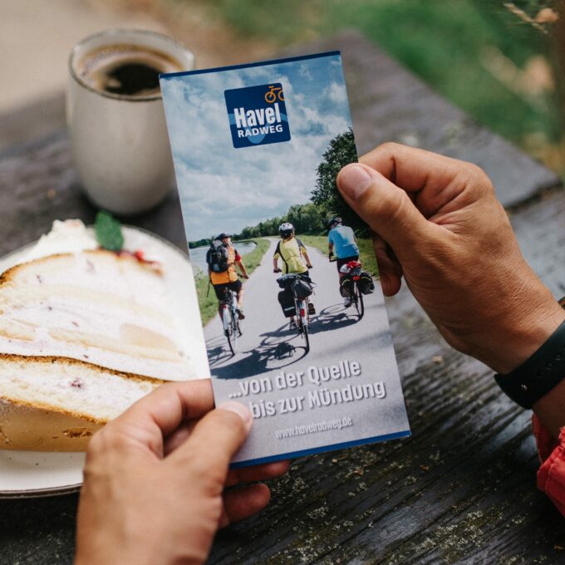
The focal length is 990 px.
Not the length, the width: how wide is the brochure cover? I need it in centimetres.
about 8.6cm

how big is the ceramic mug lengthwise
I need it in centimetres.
about 12.2cm

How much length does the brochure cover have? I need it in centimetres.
about 19.5cm

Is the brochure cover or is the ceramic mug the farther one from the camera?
the ceramic mug

